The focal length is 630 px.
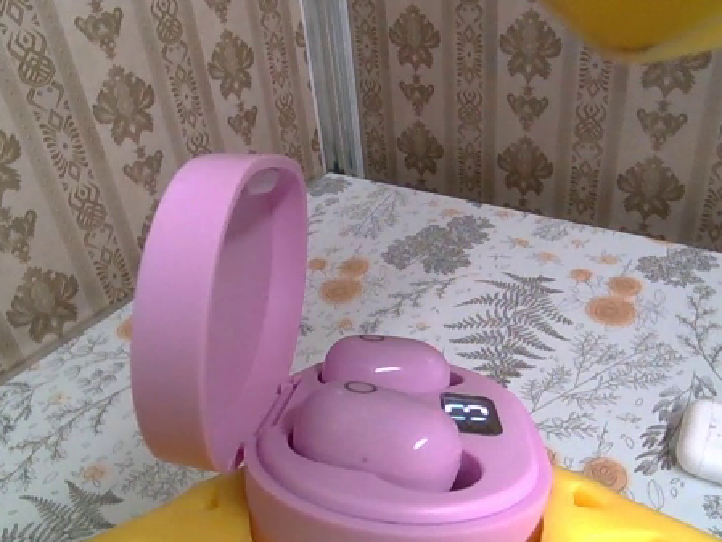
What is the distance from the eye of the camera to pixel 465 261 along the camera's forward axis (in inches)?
23.80

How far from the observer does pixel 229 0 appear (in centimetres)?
66.6

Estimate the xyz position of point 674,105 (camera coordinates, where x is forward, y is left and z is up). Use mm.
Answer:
(595, -304, 161)

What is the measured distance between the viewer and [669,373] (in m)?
0.449

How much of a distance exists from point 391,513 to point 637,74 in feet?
2.093

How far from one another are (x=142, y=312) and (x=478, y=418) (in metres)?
0.049

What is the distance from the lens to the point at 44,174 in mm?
548

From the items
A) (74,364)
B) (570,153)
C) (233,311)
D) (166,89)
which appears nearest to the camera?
(233,311)

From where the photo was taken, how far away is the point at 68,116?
1.816 feet

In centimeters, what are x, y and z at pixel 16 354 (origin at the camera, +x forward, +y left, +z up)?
(56.6, 30.7, -7.5)

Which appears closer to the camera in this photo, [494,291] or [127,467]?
[127,467]

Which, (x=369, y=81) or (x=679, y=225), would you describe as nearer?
(x=679, y=225)

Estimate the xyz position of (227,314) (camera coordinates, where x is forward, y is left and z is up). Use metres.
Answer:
(0.091, 0.019, -0.006)

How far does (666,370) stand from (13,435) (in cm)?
48.4

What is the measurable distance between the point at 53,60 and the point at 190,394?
56.0cm

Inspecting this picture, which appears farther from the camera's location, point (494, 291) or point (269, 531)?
point (494, 291)

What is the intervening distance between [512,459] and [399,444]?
0.051 feet

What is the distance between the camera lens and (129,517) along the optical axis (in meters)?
0.393

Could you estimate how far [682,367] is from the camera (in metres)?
0.453

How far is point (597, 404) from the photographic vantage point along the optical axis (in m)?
0.432

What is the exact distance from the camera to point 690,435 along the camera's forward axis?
37.8 centimetres

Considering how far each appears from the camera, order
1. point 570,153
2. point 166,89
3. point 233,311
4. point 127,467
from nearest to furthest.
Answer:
1. point 233,311
2. point 127,467
3. point 166,89
4. point 570,153

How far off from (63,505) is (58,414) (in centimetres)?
9.3
